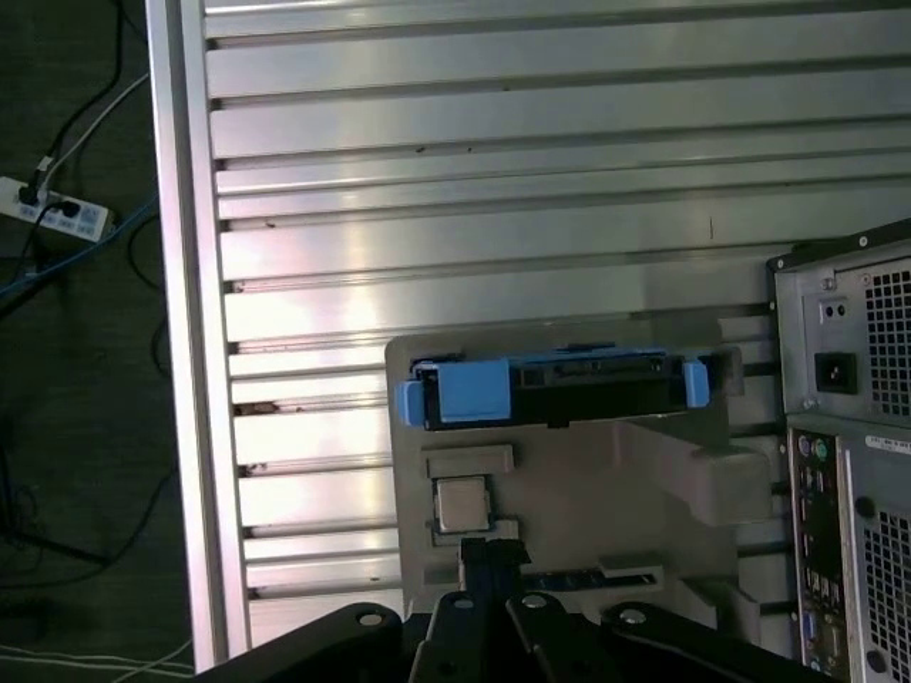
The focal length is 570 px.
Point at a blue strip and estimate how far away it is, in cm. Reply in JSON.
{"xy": [693, 369], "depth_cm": 20.4}
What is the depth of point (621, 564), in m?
0.348
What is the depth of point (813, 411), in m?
0.350
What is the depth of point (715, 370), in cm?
33.9
